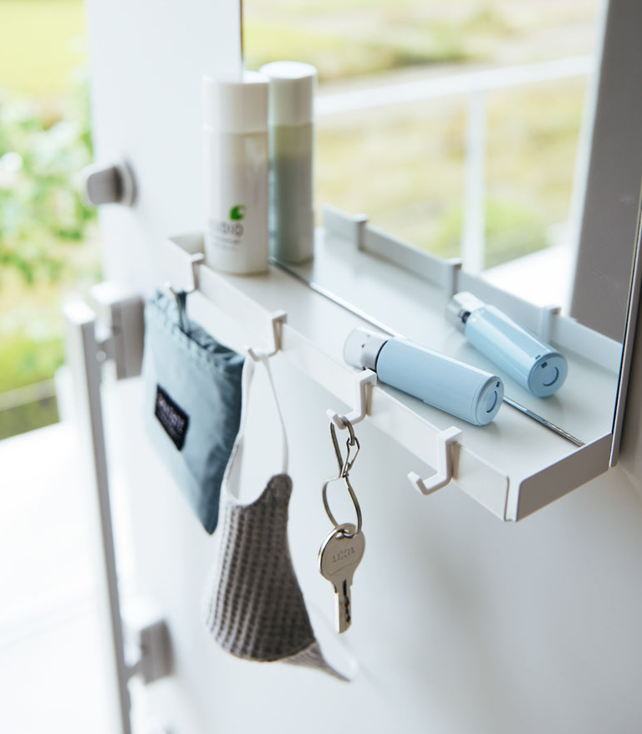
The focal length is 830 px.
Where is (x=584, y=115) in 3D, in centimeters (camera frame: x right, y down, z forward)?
(14, -14, 45)

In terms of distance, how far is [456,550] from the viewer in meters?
0.58

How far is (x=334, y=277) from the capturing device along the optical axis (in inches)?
24.4

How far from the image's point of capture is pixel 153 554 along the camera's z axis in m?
1.10

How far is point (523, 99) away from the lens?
1.56ft

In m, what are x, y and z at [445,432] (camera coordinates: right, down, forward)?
(0.06, 0.03, 0.42)

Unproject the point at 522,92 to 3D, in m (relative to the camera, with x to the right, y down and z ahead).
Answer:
(0.11, -0.16, 0.48)

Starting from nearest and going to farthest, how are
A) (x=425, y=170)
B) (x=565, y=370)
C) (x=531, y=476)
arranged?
(x=531, y=476) < (x=565, y=370) < (x=425, y=170)

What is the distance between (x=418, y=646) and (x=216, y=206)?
1.23 ft

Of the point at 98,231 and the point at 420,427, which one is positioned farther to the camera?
the point at 98,231

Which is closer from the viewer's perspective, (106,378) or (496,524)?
(496,524)

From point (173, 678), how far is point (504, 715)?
0.66 m

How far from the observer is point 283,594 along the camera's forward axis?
65 cm

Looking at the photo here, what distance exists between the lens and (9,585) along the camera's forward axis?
5.60 feet

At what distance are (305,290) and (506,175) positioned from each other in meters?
0.17

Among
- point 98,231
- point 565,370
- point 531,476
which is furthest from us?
point 98,231

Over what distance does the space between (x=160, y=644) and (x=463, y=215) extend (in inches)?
31.6

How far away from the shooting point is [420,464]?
0.59 m

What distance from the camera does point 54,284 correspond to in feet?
7.76

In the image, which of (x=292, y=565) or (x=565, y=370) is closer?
(x=565, y=370)

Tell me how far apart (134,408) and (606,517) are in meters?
0.68

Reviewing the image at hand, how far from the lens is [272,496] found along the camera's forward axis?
0.60 metres

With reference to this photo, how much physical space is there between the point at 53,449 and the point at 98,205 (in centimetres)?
131
